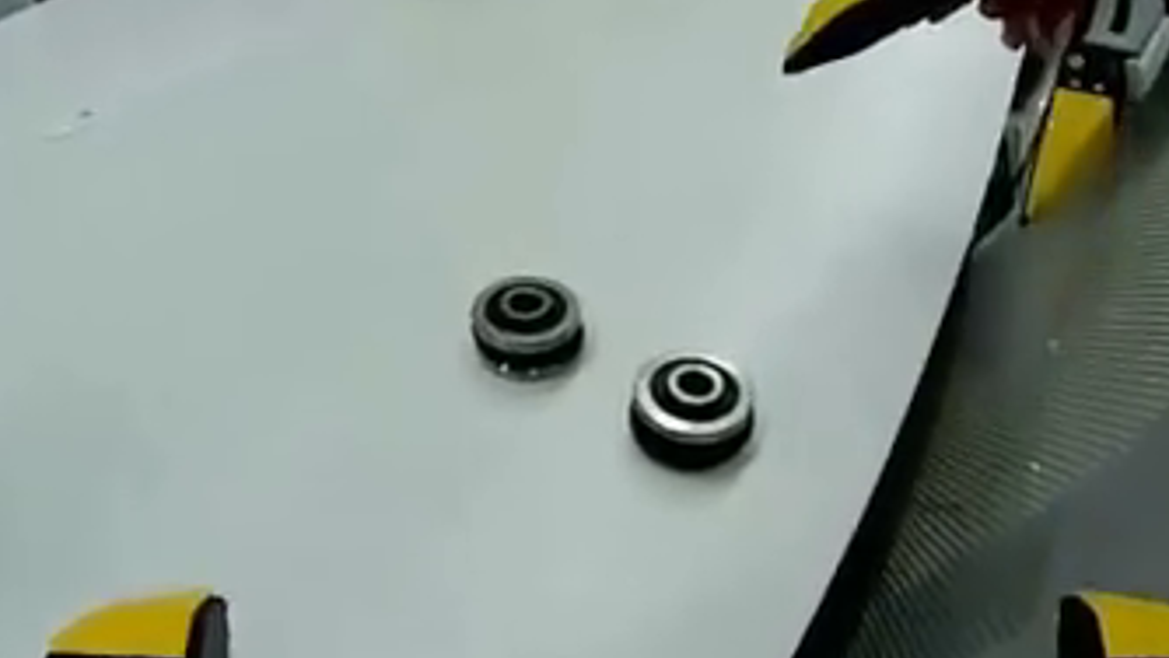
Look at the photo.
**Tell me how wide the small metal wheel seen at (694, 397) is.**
~41 mm

